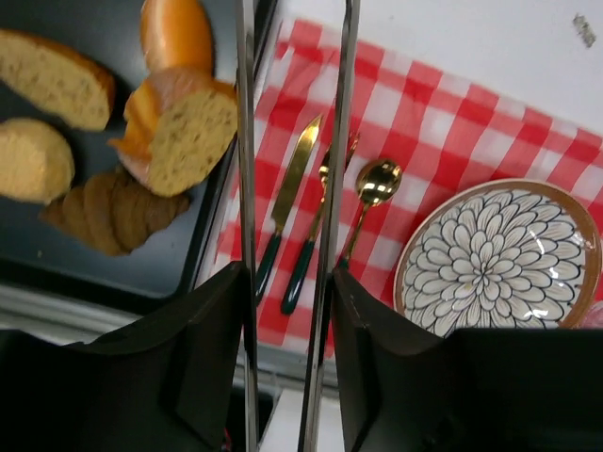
Would it be wrong to say the part of the dark tray at (142, 269) is in the right half of the picture?
Answer: Yes.
Suppose the oval pale-faced bread slice at (55, 80) and the orange roll at (175, 33) swapped spots. In the image, which side of the orange roll at (175, 33) would the oval pale-faced bread slice at (55, 80) then be on: right or left?
Answer: Right.
To shove the oval pale-faced bread slice at (55, 80) toward the middle of the image, which side of it do you press on, left or right?
Answer: Left.
